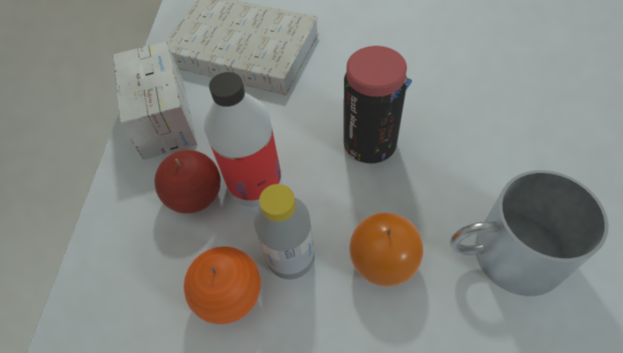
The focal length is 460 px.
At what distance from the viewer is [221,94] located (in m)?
0.401

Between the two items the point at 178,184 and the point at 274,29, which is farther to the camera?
the point at 274,29

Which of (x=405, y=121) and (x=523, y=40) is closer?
(x=405, y=121)

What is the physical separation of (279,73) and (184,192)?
21.2 cm

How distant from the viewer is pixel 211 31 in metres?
0.652

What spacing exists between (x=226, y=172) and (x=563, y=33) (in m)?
0.519

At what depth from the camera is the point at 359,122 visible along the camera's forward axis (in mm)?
488

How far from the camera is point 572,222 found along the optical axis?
451 millimetres

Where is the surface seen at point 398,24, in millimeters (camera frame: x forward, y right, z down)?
(683, 129, -225)

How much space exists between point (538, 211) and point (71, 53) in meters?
1.947

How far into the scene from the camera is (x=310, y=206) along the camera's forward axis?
0.525m

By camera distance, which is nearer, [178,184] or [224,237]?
[178,184]

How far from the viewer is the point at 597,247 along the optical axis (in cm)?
38.7

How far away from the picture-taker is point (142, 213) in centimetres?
53.2

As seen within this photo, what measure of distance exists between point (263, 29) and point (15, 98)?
155.5 centimetres

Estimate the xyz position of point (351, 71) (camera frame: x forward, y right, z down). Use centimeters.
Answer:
(45.4, 4.0, -10.3)

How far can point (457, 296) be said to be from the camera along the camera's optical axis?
461 mm
